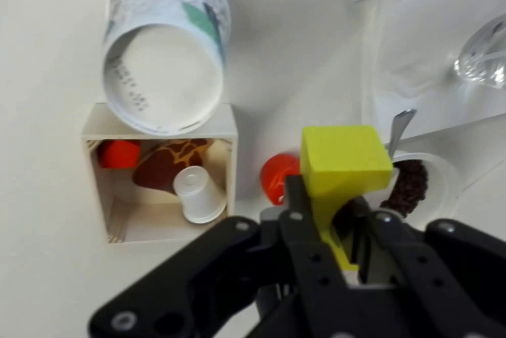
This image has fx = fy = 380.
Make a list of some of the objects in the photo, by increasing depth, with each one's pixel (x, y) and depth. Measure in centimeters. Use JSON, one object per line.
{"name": "metal spoon", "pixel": [401, 120], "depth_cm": 31.4}
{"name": "red plastic object", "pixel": [115, 154], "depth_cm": 34.7}
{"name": "small white plastic cup", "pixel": [202, 201], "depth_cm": 38.2}
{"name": "red plastic object", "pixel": [274, 172], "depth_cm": 40.0}
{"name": "white wooden box", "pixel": [131, 212], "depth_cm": 41.7}
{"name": "white bowl", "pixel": [443, 190], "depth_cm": 43.7}

